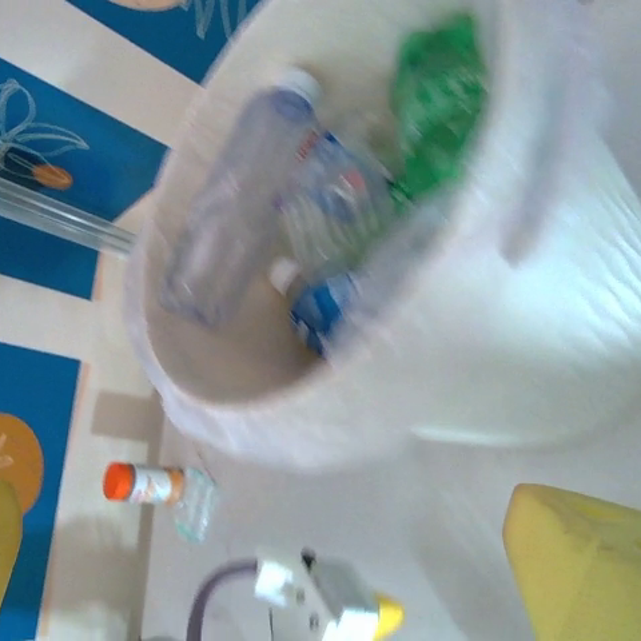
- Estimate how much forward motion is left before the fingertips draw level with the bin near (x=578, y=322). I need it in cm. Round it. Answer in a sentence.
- It's 16 centimetres.
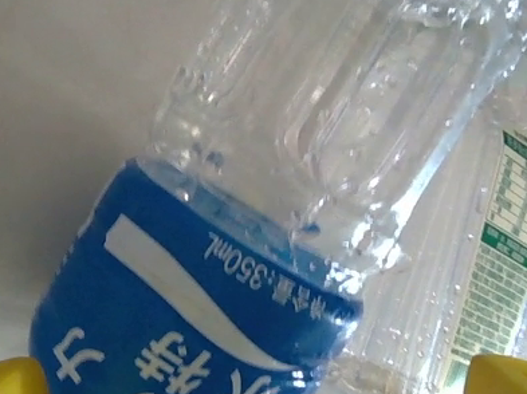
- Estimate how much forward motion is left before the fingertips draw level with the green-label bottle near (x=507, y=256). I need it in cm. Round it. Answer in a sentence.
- It's 5 centimetres.
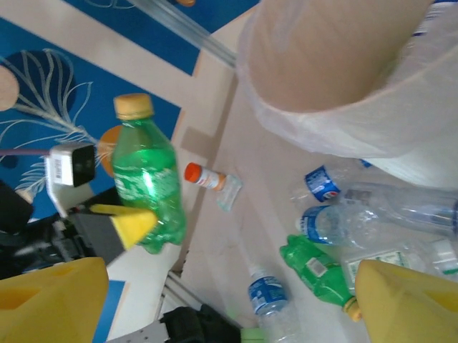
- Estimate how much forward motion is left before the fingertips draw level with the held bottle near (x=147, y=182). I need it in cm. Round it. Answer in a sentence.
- It's 15 centimetres.
